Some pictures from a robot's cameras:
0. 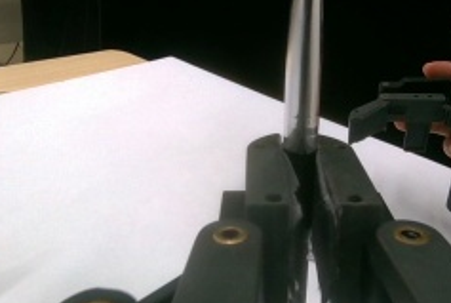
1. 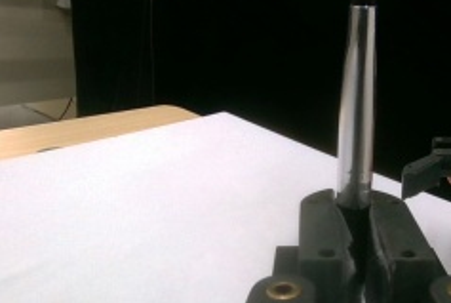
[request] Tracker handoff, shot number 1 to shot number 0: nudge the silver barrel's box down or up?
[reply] Up
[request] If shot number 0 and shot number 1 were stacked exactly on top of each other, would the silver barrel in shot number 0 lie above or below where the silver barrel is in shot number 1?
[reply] Above
